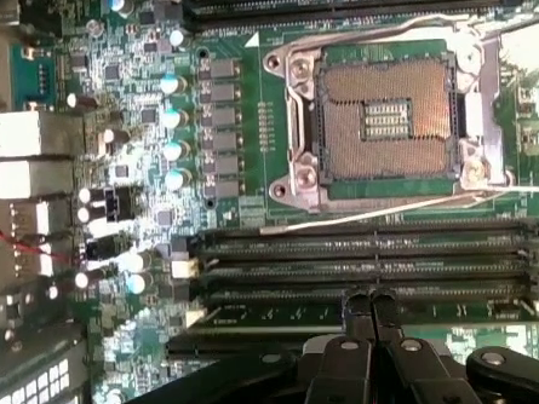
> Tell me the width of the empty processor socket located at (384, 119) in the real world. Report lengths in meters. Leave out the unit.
0.057
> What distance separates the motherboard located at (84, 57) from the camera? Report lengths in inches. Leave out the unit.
8.4
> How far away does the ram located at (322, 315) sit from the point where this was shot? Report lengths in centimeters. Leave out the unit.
19.8
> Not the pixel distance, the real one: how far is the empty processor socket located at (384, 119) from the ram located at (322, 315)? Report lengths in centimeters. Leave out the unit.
8.6
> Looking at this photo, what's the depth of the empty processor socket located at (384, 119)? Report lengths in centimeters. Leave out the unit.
20.1
